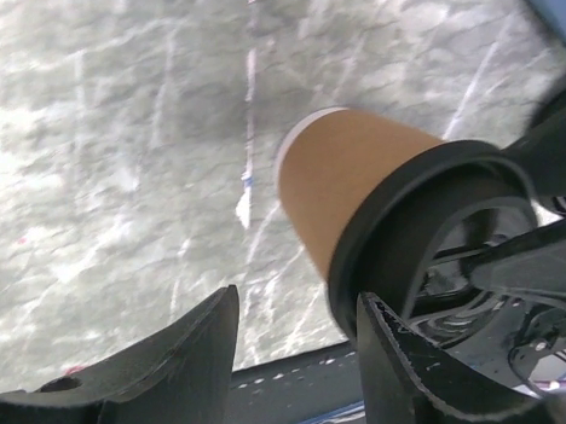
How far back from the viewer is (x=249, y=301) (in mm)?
270

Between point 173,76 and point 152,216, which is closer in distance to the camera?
point 173,76

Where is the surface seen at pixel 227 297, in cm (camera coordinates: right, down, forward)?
(-1.6, 2.5, 13.6)

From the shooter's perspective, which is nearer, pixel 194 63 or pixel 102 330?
pixel 194 63

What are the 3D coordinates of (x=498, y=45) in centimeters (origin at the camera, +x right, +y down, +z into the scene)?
(11.5, -8.9, 25.0)

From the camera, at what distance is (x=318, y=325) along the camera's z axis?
0.30m

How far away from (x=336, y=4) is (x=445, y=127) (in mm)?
98

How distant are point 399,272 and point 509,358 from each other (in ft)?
1.14

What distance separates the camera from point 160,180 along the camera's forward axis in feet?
0.70

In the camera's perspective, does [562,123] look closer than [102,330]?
Yes

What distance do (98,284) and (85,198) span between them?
0.149 ft

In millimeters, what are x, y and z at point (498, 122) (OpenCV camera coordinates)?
(129, -53, 278)

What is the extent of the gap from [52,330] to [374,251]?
167mm

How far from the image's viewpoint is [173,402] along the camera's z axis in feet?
0.28

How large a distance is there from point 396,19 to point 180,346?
0.608 feet

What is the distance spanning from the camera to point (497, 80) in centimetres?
26.1

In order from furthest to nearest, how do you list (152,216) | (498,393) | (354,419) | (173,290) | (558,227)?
(354,419), (173,290), (152,216), (558,227), (498,393)

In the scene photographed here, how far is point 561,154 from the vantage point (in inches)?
6.88

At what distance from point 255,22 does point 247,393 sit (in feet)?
0.73

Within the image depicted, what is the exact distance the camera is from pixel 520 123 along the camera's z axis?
286 mm

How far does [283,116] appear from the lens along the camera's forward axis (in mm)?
223

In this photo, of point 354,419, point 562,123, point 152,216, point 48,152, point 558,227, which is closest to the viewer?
point 558,227

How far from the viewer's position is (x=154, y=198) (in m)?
0.22
